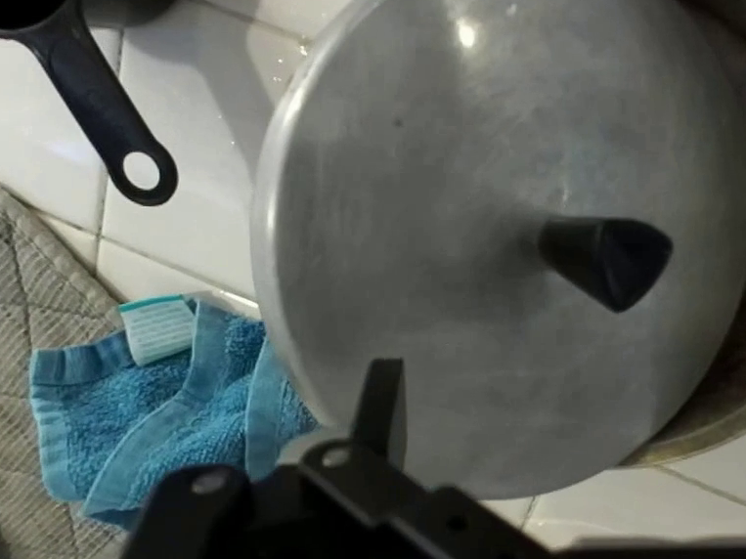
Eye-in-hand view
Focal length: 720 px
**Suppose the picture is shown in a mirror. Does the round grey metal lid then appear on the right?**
No

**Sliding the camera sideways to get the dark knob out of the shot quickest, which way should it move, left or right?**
Left

